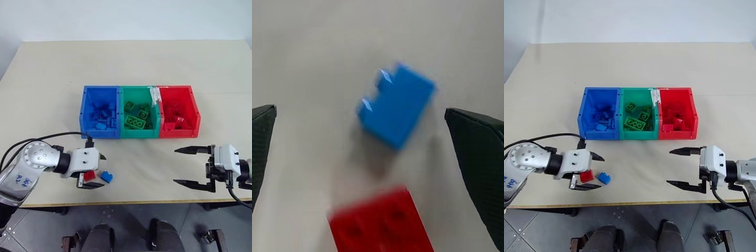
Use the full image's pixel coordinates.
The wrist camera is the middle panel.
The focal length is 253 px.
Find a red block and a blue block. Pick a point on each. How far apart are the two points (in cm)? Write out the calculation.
Red block: at (382, 227), depth ≈ 8.9 cm
Blue block: at (396, 106), depth ≈ 10.9 cm
Gap across the image ≈ 4.3 cm
Depth gap = 10.9 - 8.9 = 2.0 cm
Total distance = √(gap across the image² + depth gap²) = √(4.3² + 2.0²) = 4.7 cm
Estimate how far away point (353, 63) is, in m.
0.131
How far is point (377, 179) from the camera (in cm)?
11.3
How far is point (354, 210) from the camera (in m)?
0.095
